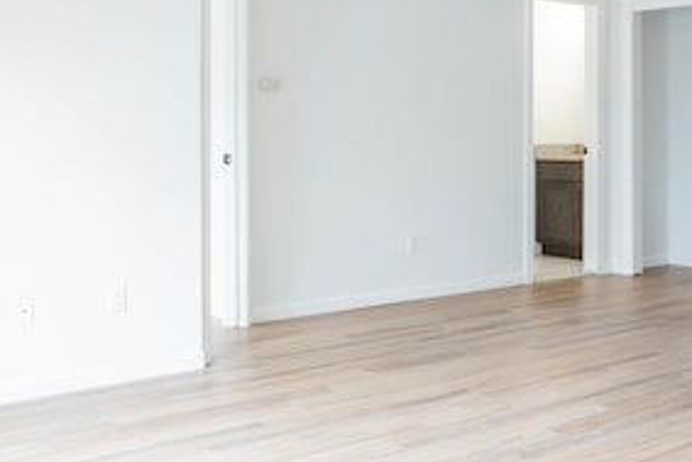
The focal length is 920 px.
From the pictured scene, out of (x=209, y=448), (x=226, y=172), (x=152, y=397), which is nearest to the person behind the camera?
(x=209, y=448)

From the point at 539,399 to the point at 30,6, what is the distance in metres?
2.80

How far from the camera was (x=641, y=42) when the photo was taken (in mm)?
7511

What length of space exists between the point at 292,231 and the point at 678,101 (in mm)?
3954

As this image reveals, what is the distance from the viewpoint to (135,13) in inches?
171

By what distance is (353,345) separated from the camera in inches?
199

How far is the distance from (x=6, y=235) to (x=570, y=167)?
5386 millimetres

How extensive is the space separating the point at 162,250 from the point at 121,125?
2.06ft

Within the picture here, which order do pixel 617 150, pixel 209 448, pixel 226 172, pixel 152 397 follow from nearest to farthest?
pixel 209 448
pixel 152 397
pixel 226 172
pixel 617 150

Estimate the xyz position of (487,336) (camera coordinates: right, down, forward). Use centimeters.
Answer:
(81, 59, 527)

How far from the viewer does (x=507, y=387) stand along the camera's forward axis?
4195 millimetres

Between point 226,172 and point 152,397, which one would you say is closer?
point 152,397

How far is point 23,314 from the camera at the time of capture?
4.17m

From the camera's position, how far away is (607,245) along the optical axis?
7562 mm

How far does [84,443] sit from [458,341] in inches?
88.9

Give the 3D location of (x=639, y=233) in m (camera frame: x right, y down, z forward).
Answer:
(2.44, 0.02, 7.52)

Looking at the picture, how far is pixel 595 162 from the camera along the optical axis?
24.3 ft

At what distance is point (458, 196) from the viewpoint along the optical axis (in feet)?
21.6

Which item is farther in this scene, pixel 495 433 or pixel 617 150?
pixel 617 150

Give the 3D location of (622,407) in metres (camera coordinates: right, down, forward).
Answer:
(1.16, 0.73, 3.85)

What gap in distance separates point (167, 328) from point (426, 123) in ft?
8.53

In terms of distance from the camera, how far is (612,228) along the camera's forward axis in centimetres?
753
